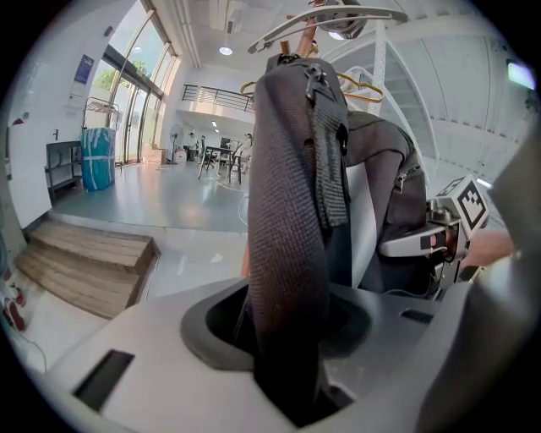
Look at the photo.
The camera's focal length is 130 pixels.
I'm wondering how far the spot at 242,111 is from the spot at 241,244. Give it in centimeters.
613 cm.

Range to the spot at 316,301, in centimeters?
6 cm.

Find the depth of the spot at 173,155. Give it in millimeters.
3902 mm.

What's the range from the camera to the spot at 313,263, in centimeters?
6 cm.

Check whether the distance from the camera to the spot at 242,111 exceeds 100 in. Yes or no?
Yes.

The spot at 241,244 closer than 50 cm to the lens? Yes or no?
No.

